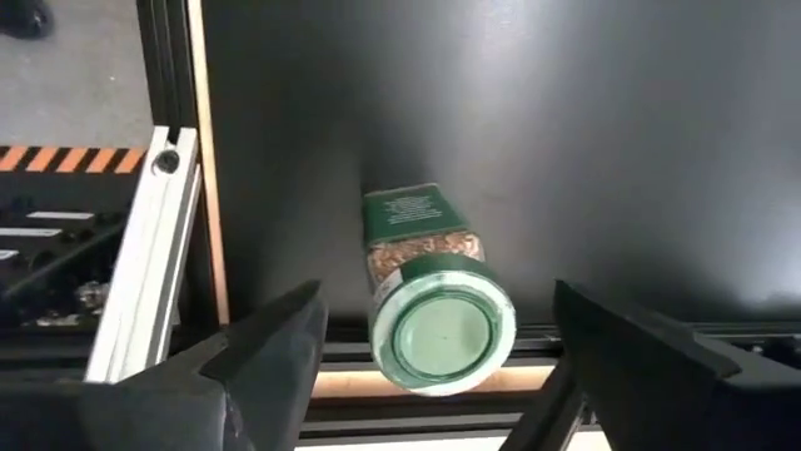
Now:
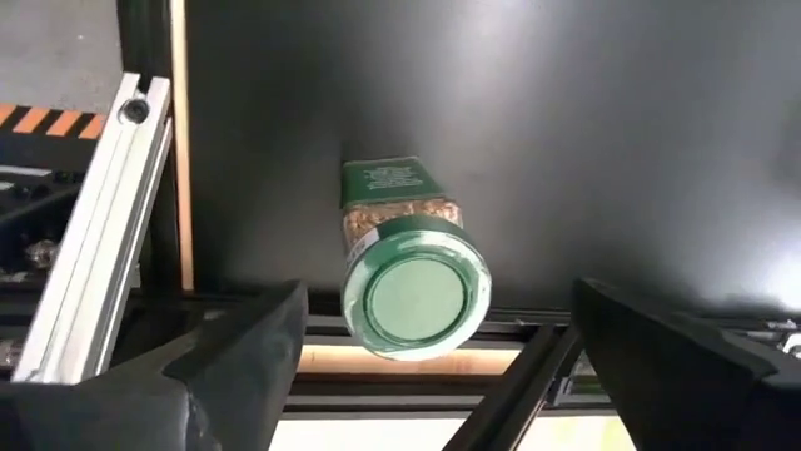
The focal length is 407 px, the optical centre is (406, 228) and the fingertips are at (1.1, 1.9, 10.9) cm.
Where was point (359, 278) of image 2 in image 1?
[386, 320]
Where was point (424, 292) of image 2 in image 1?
[450, 329]
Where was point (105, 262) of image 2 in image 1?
[150, 300]
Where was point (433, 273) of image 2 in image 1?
[457, 311]
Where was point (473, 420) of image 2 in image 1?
[513, 438]
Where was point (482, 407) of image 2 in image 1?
[521, 425]
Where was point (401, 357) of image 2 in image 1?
[431, 392]
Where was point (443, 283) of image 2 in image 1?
[468, 320]
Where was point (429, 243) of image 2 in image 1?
[451, 282]
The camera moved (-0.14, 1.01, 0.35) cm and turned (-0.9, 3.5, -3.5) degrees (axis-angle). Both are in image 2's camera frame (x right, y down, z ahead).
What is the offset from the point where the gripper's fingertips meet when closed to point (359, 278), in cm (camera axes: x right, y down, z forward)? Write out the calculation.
In image 1: (386, 320)
Lens distortion: small
With the camera's turn undone = (386, 320) rotated by (0.9, -3.5, 3.5) degrees = (356, 312)
Parallax in y = 312 - 278 = 34 px
Pixels from centre = 312 - 228 = 84 px
Depth = (focal length * move down - pixels from centre * move ahead) / parallax = (407 * 1.01 - 84 * 0.35) / 34 = (411.07 - 29.4) / 34 = 381.67 / 34 = 11.2 cm
Right of the camera = (x - centre x) * depth / focal length = (359 - 406) * 11.2 / 407 = -1.3 cm
Down from the camera = (y - centre y) * depth / focal length = (278 - 228) * 11.2 / 407 = 1.4 cm
Offset = (right, down, depth) - fingertips = (-1.3, 1.4, 11.2) - (1.1, 1.9, 10.9) = (-2.4, -0.5, 0.3) cm
Between the fingers? maybe
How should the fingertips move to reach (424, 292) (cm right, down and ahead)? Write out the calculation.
In image 1: (450, 329)
Lens distortion: small
With the camera's turn undone = (450, 329) rotated by (0.9, -3.5, 3.5) degrees = (419, 324)
Parallax in y = 324 - 292 = 32 px
Pixels from centre = 324 - 228 = 96 px
Depth = (focal length * move down - pixels from centre * move ahead) / parallax = (407 * 1.01 - 96 * 0.35) / 32 = (411.07 - 33.6) / 32 = 377.47 / 32 = 11.8 cm
Right of the camera = (x - centre x) * depth / focal length = (424 - 406) * 11.8 / 407 = 0.5 cm
Down from the camera = (y - centre y) * depth / focal length = (292 - 228) * 11.8 / 407 = 1.9 cm
Offset = (right, down, depth) - fingertips = (0.5, 1.9, 11.8) - (1.1, 1.9, 10.9) = (-0.6, 0.0, 0.9) cm
Between the fingers? maybe
